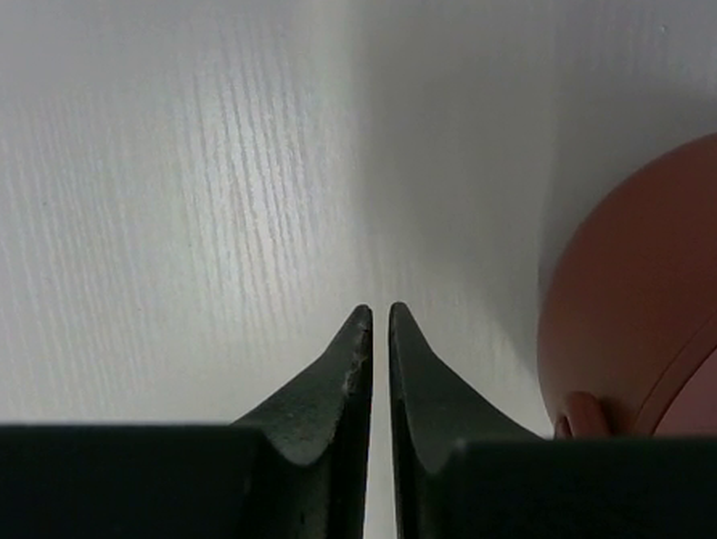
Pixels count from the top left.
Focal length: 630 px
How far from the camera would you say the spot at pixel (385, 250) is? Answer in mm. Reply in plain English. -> The distance between the lens and the spot at pixel (385, 250) is 214 mm.
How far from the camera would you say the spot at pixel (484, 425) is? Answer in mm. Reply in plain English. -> The distance between the lens and the spot at pixel (484, 425) is 80 mm.
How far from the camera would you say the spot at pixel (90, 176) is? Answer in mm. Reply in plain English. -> The distance between the lens and the spot at pixel (90, 176) is 207 mm.
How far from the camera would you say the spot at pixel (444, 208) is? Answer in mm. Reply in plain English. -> The distance between the lens and the spot at pixel (444, 208) is 208 mm.
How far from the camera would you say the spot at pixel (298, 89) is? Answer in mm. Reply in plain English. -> The distance between the lens and the spot at pixel (298, 89) is 194 mm.
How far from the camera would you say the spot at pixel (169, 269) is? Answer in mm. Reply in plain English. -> The distance between the lens and the spot at pixel (169, 269) is 219 mm.
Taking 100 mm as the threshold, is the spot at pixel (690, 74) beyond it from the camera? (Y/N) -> Y
